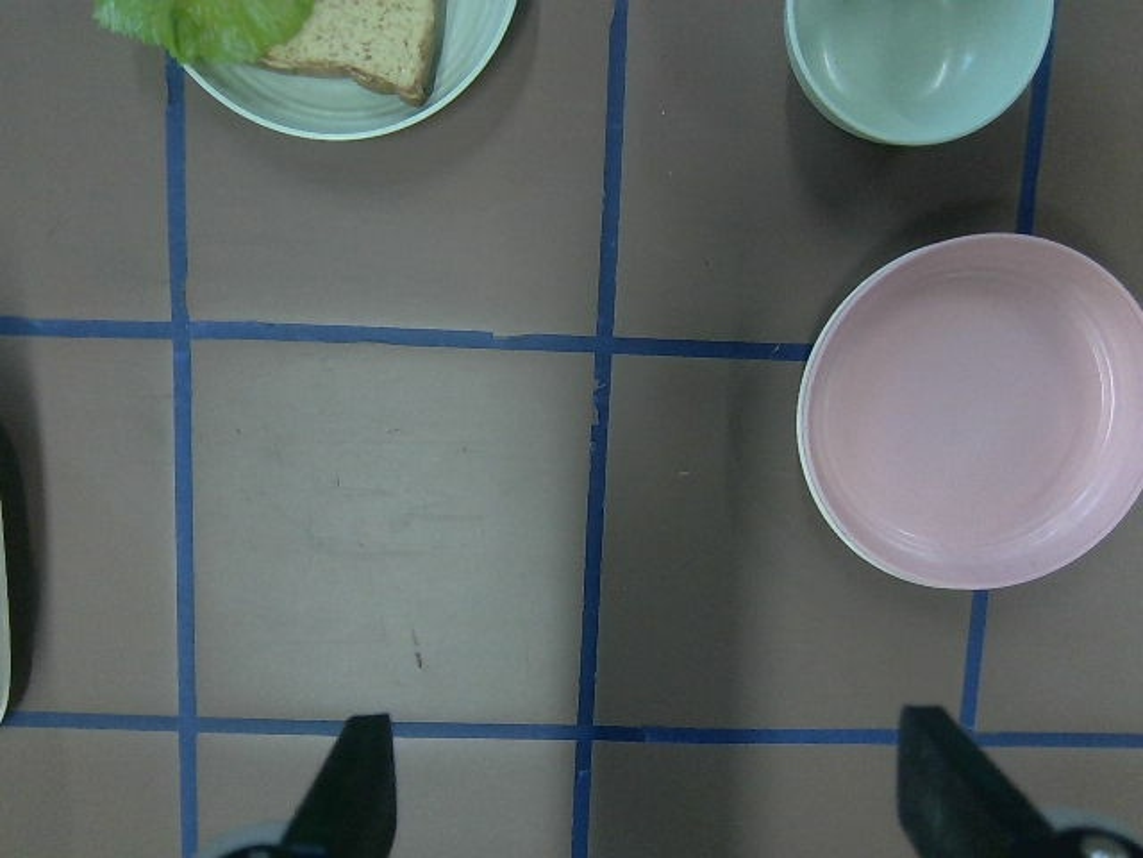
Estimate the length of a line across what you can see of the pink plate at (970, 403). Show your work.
Physical span ≈ 20.2 cm
Edges: (970, 236), (970, 588)
Apparent span = 588 − 236 = 352 px
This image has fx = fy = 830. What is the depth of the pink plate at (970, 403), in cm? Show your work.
Distance from the camera = focal length × physical span ÷ apparent span = 830 × 20.2 ÷ 352 = 47.6 cm
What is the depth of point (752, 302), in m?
0.48
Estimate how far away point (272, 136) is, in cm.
46.1
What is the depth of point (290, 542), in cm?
49.3
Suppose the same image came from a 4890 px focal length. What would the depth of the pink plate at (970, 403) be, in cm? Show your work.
Distance from the camera = focal length × physical span ÷ apparent span = 4890 × 20.2 ÷ 352 = 280.6 cm
